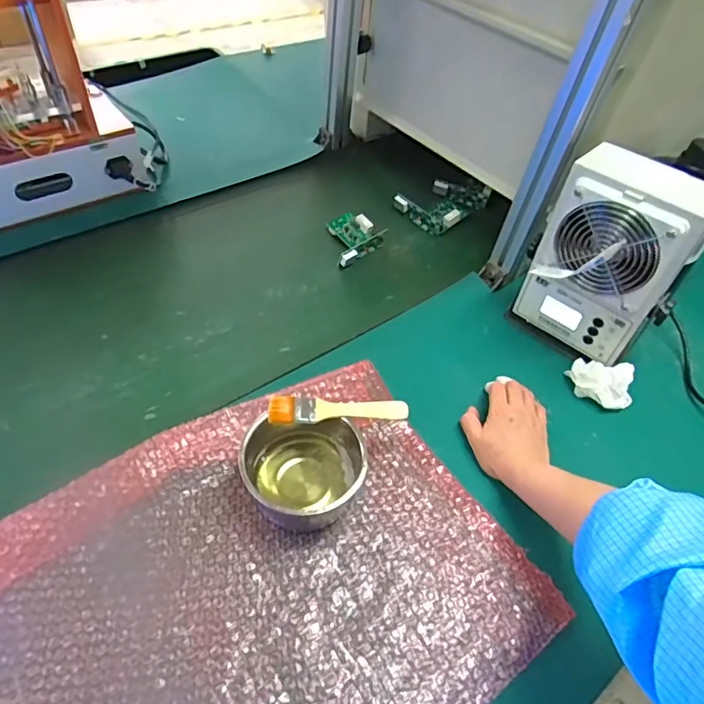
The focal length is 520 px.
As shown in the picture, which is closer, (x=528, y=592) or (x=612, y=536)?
(x=612, y=536)

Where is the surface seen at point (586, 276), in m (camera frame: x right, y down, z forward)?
(0.284, -0.092, 0.625)

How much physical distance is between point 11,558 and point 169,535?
0.138 metres

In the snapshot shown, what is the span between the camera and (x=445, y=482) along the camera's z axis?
22.73 inches

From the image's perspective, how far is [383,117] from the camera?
3.214 ft

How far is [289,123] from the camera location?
1.058 metres

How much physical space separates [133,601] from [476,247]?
70.5cm

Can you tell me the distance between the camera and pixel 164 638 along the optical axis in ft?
1.483

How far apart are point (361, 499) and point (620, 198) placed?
0.431 m

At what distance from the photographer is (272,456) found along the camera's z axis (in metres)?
0.566

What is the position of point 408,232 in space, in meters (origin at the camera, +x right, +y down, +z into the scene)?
(0.098, -0.209, 0.901)

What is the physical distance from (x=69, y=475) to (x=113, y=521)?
9.2 centimetres

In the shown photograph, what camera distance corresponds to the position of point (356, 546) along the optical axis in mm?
520

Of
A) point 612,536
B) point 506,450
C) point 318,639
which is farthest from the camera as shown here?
point 506,450

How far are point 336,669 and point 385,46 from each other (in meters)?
0.915

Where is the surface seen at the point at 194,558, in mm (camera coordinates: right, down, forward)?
(-151, 198, 497)

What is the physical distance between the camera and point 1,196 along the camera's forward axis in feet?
2.445

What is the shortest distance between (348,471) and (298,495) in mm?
58

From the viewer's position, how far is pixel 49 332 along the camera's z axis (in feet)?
2.154

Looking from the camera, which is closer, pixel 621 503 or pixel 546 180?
pixel 621 503

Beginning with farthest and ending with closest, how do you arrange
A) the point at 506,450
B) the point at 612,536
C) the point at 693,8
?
the point at 693,8
the point at 506,450
the point at 612,536

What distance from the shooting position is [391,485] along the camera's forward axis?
569mm

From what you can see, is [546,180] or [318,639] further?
[546,180]
